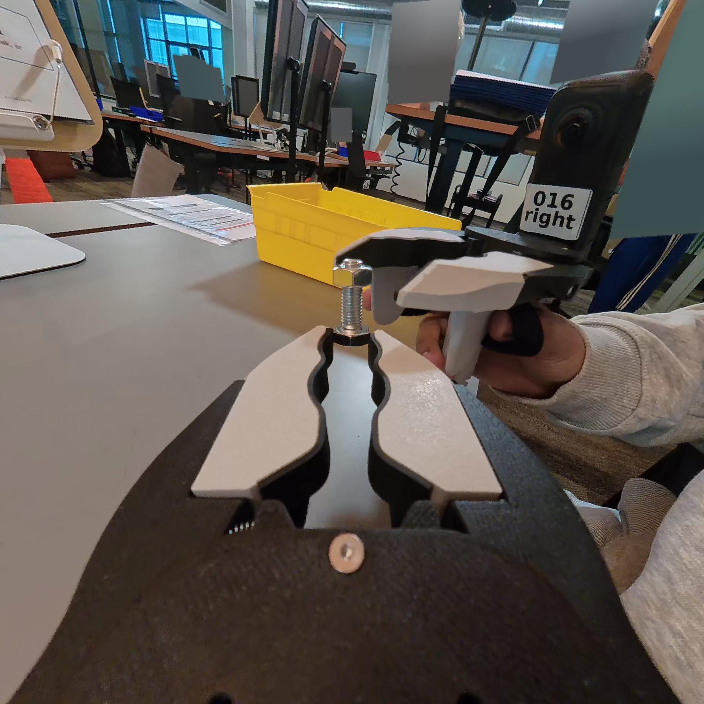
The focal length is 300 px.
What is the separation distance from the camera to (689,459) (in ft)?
0.887

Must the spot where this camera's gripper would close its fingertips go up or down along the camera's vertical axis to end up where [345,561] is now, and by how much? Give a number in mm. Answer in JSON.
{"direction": "down", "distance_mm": 47}

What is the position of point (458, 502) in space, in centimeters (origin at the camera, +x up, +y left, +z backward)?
(-3.1, -2.2, -6.2)

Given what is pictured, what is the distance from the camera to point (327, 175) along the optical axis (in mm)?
3625

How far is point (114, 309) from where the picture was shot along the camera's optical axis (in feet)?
0.981

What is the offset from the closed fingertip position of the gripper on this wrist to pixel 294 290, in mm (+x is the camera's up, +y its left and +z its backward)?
(76, 79, -265)

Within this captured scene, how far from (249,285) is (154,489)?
0.364 meters

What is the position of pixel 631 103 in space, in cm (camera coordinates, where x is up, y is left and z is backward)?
(11.8, -13.3, -14.1)

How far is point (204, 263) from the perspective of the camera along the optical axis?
42.7 cm

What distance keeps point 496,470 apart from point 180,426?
8.09 inches

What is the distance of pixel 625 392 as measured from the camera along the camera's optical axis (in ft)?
0.722

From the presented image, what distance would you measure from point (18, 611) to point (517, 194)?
5.874m

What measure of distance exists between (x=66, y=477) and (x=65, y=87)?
39.2 centimetres

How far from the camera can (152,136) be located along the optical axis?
211.5cm

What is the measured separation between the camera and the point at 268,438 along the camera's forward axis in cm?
7.6

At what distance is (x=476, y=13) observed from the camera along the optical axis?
2.258m

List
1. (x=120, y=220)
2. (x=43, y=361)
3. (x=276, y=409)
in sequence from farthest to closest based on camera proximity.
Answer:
1. (x=120, y=220)
2. (x=43, y=361)
3. (x=276, y=409)

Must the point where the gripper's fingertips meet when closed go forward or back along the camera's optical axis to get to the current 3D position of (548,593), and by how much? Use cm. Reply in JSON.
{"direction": "back", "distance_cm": 9.9}

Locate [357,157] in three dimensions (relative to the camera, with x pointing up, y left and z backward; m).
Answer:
(2.165, -0.063, -3.281)

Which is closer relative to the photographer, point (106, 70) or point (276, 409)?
point (276, 409)

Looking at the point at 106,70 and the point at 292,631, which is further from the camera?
the point at 106,70

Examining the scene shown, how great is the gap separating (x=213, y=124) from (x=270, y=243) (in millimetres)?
3508

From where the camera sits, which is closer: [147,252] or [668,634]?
[668,634]

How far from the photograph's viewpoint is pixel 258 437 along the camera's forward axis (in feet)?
0.249

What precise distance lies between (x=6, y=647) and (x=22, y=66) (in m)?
0.448

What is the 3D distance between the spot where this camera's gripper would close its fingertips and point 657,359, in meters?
0.242

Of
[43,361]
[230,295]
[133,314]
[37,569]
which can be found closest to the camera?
[37,569]
